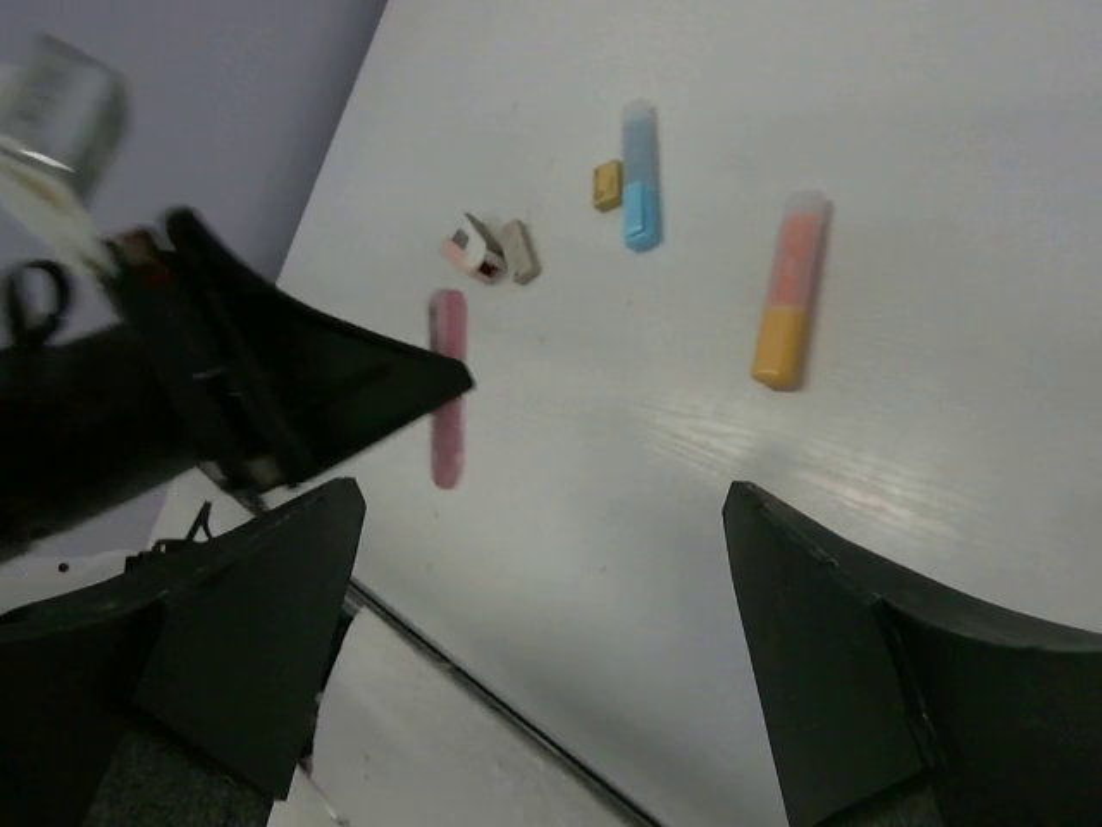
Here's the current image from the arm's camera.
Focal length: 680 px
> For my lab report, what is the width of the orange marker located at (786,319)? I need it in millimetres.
About 24 mm
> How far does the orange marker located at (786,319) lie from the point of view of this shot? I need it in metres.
About 0.376 m
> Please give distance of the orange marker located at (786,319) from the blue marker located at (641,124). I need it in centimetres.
About 20.4 cm
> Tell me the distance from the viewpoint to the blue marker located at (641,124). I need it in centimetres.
About 48.9 cm
